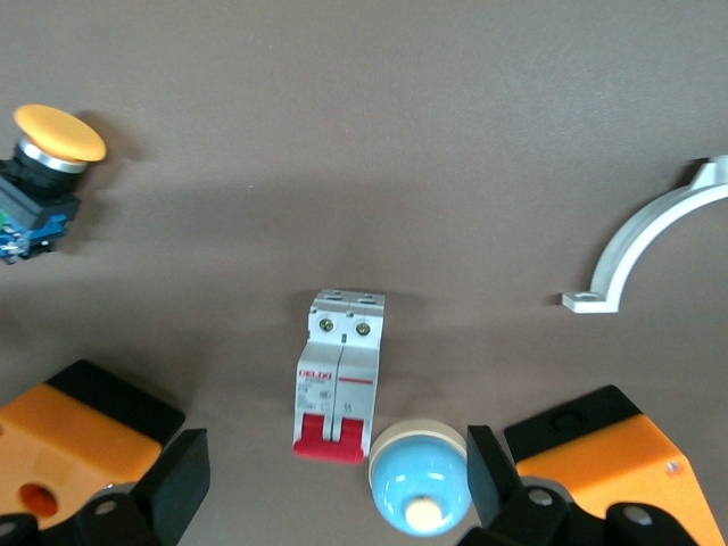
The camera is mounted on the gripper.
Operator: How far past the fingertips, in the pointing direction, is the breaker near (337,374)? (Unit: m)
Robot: 0.031m.
